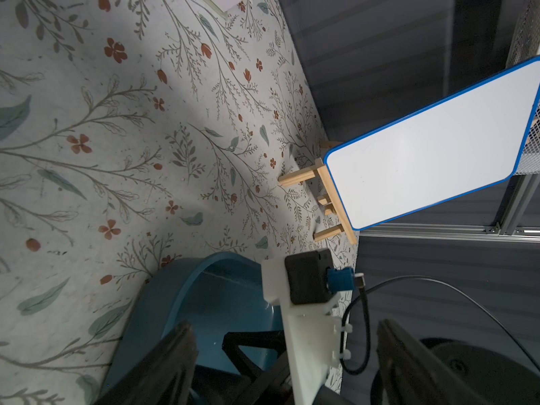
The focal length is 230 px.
To be level with the easel, the gripper must still advance 29.1 centimeters.
The side-to-side move that centers the gripper on the easel is 5.5 centimeters to the right.
